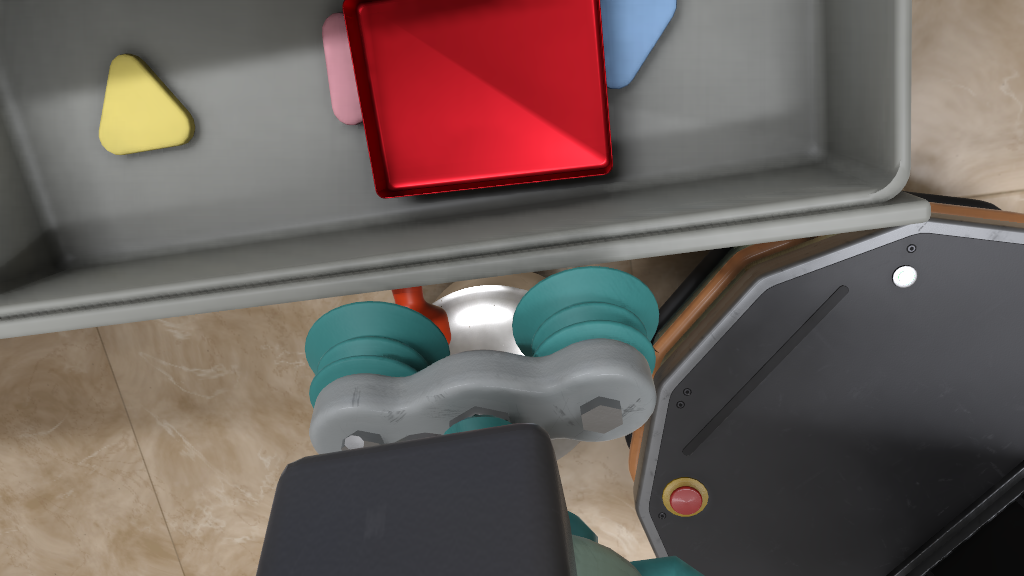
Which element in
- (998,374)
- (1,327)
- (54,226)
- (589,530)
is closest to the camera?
(589,530)

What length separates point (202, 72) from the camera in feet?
0.743

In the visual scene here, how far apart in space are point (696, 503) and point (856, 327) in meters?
0.239

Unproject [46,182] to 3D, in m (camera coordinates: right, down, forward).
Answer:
(-0.168, -0.038, 0.244)

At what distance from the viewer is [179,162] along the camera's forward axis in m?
0.237

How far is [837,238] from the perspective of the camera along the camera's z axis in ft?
2.107

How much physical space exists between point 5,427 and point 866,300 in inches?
49.51

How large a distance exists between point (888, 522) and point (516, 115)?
2.262 ft

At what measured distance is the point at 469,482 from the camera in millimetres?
71

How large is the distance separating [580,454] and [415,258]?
0.865 m

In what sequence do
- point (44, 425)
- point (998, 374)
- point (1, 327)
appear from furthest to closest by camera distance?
point (44, 425) → point (998, 374) → point (1, 327)

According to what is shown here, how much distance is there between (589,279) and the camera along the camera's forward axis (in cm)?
14.1

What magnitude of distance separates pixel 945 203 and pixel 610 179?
692mm

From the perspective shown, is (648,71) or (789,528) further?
(789,528)

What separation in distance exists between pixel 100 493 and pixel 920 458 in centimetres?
118.2

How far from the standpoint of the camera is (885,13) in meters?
0.160

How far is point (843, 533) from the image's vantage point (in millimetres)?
710

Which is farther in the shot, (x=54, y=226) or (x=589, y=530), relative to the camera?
(x=54, y=226)

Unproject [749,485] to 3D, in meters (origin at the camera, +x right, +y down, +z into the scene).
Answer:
(0.247, 0.206, 0.705)

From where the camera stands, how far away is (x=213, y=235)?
244 millimetres

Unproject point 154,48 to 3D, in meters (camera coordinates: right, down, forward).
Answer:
(-0.119, -0.080, 0.226)

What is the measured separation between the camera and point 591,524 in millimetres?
1035

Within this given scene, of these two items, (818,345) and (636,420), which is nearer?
(636,420)
